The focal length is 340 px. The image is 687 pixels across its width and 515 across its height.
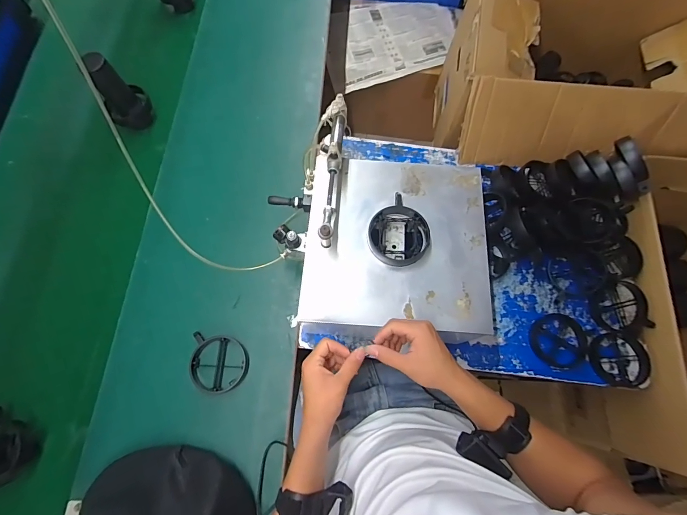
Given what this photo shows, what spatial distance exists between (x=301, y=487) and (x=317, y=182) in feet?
1.509

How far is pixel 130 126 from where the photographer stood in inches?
31.45

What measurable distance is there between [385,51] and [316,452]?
4.663 ft

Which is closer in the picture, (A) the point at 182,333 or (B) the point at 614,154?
(A) the point at 182,333

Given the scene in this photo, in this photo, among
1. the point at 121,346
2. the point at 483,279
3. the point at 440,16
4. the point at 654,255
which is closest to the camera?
the point at 483,279

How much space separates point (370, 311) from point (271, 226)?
11.84 inches

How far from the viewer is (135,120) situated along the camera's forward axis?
0.792m

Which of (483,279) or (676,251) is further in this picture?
(676,251)

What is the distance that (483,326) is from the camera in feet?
1.730

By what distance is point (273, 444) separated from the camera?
59.2 cm

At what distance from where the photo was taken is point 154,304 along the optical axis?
25.49 inches

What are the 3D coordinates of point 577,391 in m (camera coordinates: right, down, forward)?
(0.618, 0.354, 0.897)

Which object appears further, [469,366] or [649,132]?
[649,132]

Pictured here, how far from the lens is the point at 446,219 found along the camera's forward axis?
0.582 m

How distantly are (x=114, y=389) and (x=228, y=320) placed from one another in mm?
223

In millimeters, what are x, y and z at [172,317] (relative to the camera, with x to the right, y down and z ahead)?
(-325, 114, 645)

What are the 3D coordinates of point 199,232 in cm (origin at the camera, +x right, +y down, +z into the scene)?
(-29.7, -5.1, 69.8)

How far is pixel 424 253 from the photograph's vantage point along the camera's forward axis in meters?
0.558

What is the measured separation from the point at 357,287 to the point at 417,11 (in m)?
1.385

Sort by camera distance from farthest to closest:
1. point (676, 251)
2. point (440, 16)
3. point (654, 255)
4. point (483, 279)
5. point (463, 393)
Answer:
point (440, 16) → point (676, 251) → point (654, 255) → point (483, 279) → point (463, 393)

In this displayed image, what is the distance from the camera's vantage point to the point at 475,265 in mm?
552

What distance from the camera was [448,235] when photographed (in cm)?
57.1

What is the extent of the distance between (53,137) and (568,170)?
3.871ft
